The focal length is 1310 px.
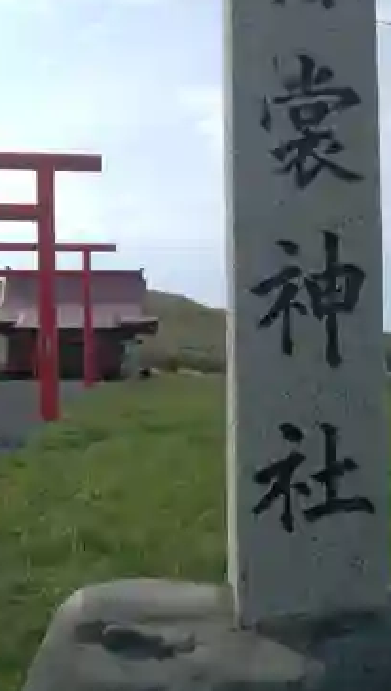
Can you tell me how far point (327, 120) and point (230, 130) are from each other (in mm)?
223

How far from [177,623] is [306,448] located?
1.57 ft

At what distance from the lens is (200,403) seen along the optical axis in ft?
49.6

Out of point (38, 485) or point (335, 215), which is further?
point (38, 485)

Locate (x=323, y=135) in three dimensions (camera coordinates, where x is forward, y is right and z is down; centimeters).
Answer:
(297, 29, -48)

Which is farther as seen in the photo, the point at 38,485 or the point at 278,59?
the point at 38,485

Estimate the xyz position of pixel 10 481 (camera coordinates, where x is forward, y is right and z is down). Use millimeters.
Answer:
(8797, -1225, 899)

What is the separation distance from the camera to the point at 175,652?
270cm

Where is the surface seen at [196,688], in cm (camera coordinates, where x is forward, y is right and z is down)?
(258, 0, 67)

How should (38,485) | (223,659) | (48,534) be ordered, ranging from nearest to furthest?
1. (223,659)
2. (48,534)
3. (38,485)

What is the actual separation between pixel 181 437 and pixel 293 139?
8039mm

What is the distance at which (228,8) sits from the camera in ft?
9.89

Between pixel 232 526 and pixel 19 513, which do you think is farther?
pixel 19 513

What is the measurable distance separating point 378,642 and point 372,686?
118 millimetres

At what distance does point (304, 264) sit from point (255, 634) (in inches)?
32.4

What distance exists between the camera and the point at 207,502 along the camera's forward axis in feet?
24.5

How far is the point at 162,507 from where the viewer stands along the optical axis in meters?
7.32

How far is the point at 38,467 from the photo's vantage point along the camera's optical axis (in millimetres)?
9441

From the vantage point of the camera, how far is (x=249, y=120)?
117 inches

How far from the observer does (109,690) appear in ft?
8.49

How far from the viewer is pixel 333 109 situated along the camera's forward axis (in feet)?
9.77

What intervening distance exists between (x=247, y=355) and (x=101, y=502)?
15.5 ft

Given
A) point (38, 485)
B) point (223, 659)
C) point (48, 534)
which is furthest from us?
point (38, 485)
